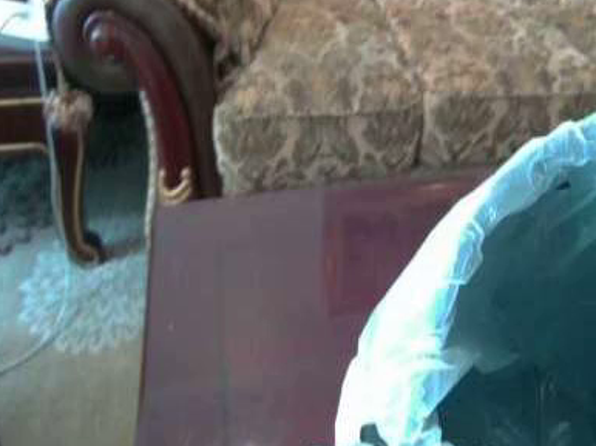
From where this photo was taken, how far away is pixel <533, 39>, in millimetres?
Roughly 1403 mm
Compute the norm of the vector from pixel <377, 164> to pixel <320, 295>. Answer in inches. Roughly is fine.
Roughly 24 in
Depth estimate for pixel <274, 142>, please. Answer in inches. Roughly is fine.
Roughly 49 in
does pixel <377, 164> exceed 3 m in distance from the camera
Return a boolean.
False
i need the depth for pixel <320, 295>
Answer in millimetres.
Roughly 729 mm
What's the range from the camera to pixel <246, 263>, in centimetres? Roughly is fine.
Roughly 78 cm
